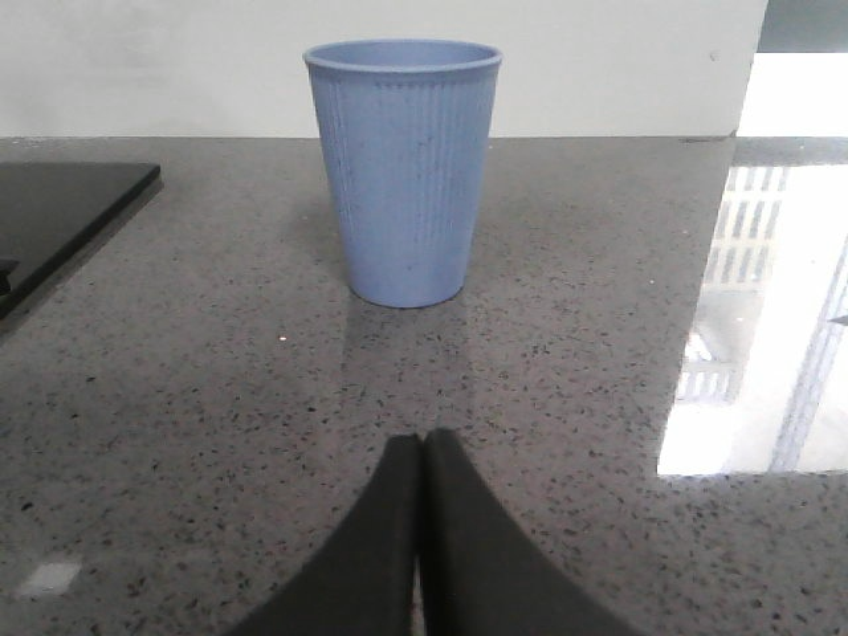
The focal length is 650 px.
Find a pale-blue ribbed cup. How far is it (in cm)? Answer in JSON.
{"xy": [404, 174], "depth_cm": 25.6}
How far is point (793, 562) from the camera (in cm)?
17.9
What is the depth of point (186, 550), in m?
0.180
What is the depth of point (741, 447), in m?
0.220
